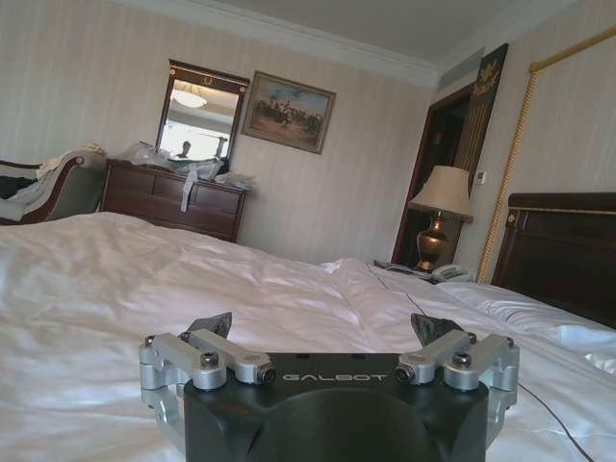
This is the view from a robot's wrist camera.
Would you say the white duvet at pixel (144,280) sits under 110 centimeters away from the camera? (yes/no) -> yes
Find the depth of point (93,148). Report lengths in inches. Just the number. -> 118.3
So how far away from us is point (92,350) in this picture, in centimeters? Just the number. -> 53.0
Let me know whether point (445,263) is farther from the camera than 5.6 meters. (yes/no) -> no
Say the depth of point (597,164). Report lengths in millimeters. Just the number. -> 1680
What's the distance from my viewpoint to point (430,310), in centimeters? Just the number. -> 102.2
